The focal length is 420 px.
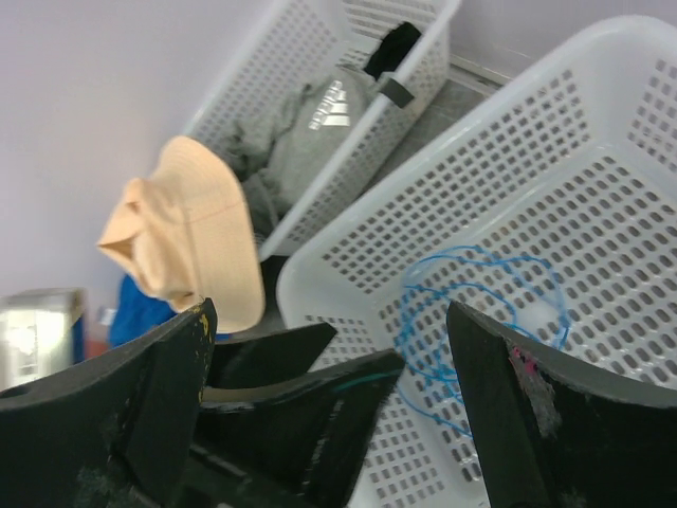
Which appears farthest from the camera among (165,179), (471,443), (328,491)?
(165,179)

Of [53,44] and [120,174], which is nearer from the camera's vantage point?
[53,44]

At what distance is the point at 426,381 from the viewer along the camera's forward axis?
14.71 inches

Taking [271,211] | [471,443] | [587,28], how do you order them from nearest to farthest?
[587,28] < [471,443] < [271,211]

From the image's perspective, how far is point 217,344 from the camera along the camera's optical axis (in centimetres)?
26.5

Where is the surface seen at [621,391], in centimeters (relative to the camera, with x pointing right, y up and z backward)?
(4.9, -2.3, -7.0)

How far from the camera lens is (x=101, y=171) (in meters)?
0.538

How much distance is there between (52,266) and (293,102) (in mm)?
414

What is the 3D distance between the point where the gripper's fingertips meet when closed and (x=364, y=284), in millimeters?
260

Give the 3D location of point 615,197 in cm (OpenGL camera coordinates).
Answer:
(23.4, 4.8, -34.4)

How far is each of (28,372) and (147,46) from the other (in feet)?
1.460

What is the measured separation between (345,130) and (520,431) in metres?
0.369

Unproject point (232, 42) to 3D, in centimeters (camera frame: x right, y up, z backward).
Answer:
(-13.6, 27.7, -53.6)

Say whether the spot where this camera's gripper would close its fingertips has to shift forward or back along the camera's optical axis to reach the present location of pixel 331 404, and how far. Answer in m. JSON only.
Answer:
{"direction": "forward", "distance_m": 0.041}

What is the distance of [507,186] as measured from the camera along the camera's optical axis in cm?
37.2

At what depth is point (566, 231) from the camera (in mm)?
354

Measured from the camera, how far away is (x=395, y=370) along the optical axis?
0.208 metres

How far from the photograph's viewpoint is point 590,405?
0.220 feet

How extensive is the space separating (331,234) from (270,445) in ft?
0.687

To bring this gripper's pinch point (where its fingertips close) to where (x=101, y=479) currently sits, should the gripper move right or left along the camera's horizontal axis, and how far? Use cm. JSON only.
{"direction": "left", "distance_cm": 4.2}

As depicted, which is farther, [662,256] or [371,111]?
[371,111]

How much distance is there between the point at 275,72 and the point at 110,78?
205mm

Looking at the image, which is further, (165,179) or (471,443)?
(165,179)

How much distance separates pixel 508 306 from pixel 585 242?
0.269 feet

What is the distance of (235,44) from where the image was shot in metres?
0.541

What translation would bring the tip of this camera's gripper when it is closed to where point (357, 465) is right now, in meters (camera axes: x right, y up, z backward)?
(0.012, -0.078, -0.044)

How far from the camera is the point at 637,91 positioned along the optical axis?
30.5 cm
